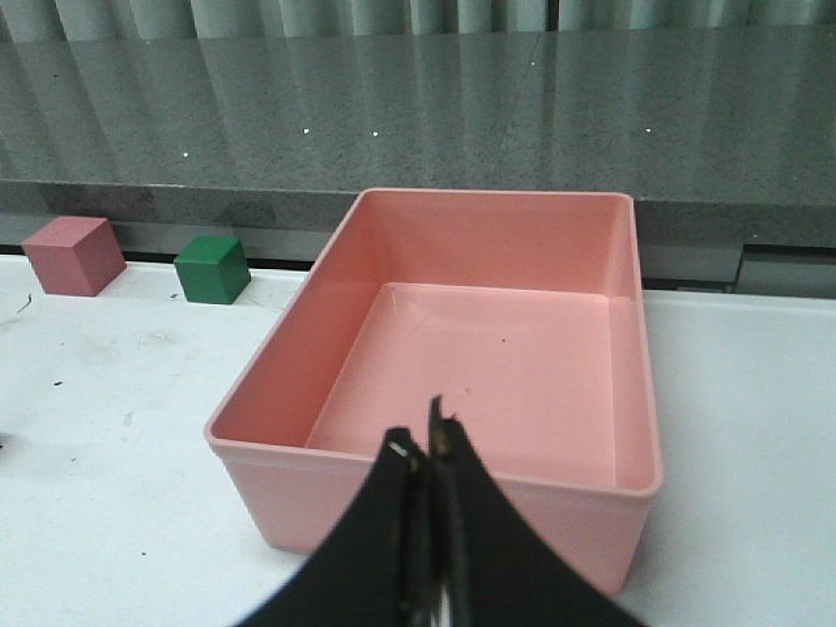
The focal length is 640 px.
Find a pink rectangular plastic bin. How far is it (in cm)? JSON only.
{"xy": [494, 301], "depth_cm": 60.0}
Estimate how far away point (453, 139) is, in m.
0.70
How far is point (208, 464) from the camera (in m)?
0.47
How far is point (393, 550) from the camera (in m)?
0.07
